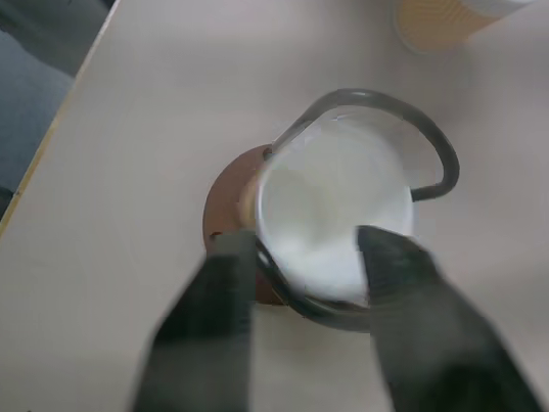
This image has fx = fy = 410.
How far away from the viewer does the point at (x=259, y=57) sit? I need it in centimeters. 28 cm
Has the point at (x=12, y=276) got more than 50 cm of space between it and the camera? no
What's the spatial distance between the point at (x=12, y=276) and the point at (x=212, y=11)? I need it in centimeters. 21 cm
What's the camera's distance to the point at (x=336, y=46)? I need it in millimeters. 291 mm
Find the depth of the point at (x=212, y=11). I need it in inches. 11 in
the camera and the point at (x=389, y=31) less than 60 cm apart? yes
